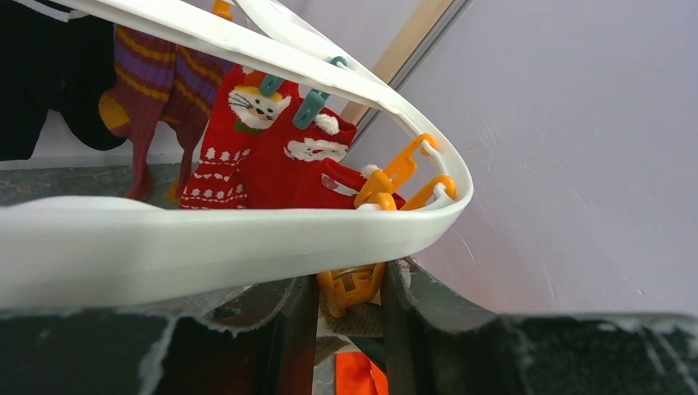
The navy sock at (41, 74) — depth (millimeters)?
364mm
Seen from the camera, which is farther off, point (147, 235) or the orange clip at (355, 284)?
The orange clip at (355, 284)
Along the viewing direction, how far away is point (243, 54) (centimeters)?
16.5cm
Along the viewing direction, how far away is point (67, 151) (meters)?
0.530m
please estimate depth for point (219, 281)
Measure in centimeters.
8.4cm
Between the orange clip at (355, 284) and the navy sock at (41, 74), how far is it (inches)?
16.9in
